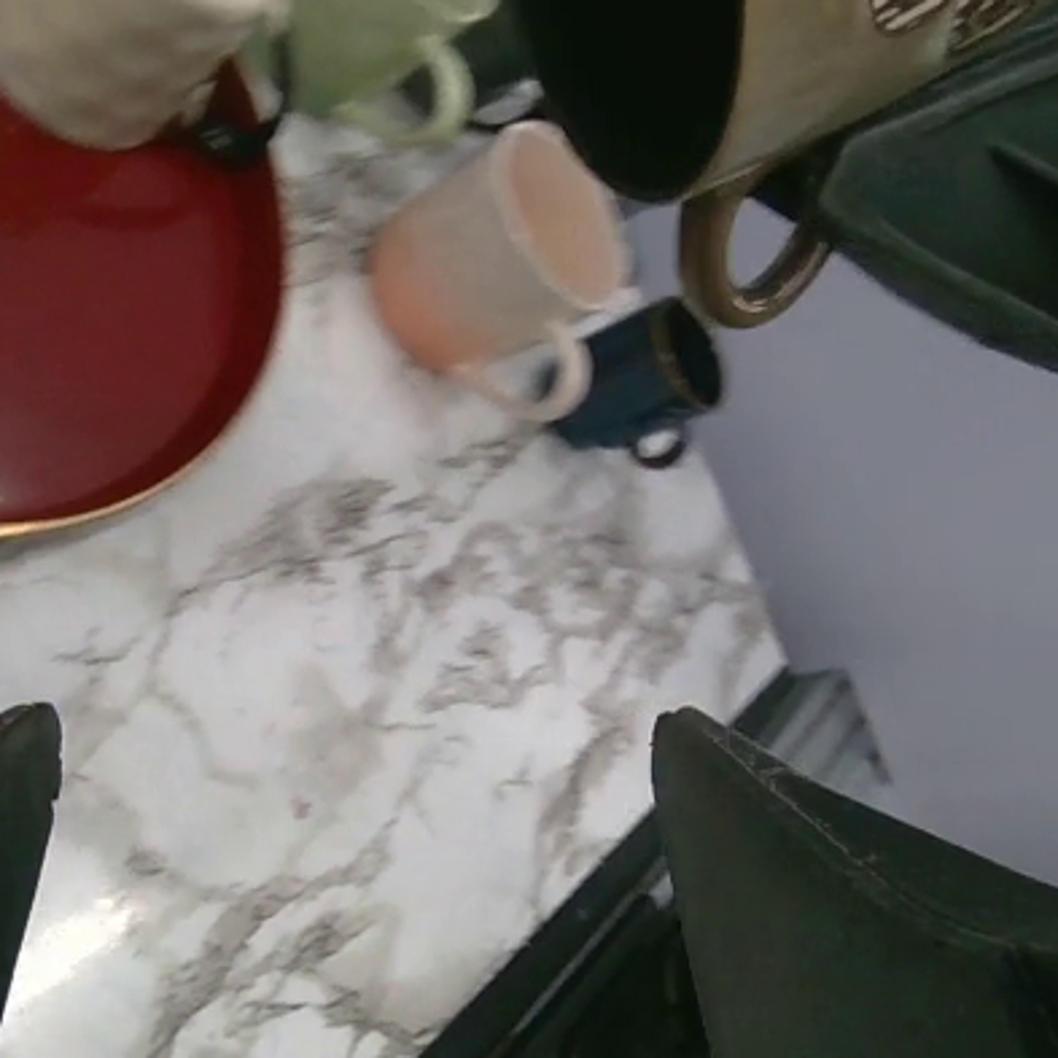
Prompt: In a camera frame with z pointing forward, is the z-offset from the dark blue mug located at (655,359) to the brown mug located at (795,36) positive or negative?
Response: negative

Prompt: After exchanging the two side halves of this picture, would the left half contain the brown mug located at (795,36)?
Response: yes

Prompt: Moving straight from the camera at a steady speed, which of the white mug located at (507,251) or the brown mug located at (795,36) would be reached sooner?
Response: the brown mug

